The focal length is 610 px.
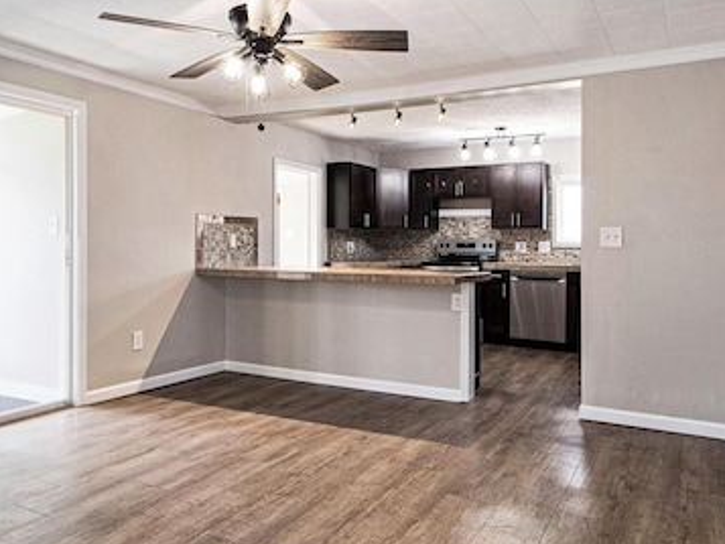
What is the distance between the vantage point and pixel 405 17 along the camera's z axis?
3.15m

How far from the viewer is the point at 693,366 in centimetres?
366

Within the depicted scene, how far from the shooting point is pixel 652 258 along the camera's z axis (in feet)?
12.3

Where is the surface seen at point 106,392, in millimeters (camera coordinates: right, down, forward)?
(-1800, 844, 4295)

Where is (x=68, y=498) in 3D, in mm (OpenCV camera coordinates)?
(-1292, 989, 2692)

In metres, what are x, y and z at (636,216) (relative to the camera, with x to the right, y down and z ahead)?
(1.68, -0.35, 3.78)

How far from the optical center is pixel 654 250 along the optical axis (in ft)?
12.2

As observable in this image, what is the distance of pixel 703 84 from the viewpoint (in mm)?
3558

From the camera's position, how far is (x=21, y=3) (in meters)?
2.99

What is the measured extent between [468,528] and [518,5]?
2.42 metres

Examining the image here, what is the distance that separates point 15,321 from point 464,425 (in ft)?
10.9

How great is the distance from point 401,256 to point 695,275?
4640 millimetres

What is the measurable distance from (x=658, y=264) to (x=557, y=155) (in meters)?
3.63

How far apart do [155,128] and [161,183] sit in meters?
0.42

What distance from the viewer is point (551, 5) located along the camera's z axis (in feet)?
9.80

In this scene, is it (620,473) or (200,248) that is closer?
(620,473)

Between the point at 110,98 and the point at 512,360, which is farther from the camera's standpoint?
the point at 512,360

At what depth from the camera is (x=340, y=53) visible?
3.80 metres

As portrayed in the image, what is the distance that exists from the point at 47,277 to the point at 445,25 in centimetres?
317

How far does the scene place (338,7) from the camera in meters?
3.00

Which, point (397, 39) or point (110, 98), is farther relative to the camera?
point (110, 98)

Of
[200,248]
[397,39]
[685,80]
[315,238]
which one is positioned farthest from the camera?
[315,238]

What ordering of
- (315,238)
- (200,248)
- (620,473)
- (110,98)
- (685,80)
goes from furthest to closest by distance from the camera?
(315,238) > (200,248) > (110,98) > (685,80) > (620,473)
